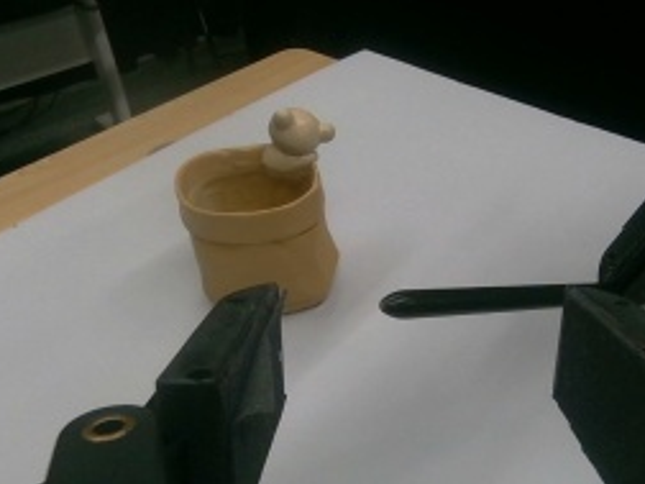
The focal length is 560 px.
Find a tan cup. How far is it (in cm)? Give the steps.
Location: (254, 218)
Opposite edges: (193, 245), (323, 215)
Size in pixels = √((323 - 193)² + (245 - 215)²) = 133 px
True size ≈ 7.0 cm
Depth = focal length · true size / size in pixels = 560 · 7.0 / 133 = 29.5 cm
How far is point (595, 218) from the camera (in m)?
0.405
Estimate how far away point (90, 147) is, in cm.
49.2
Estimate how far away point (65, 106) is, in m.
1.866
